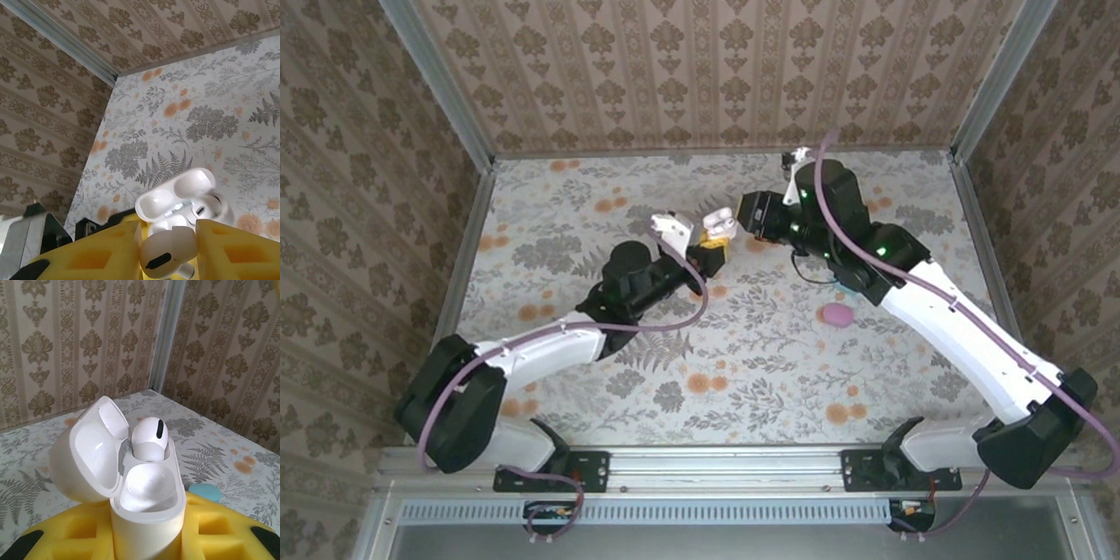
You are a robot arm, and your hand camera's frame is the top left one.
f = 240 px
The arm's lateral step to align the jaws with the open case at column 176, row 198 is 0.007 m right.
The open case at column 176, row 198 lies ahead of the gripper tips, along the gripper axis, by 0.066 m.
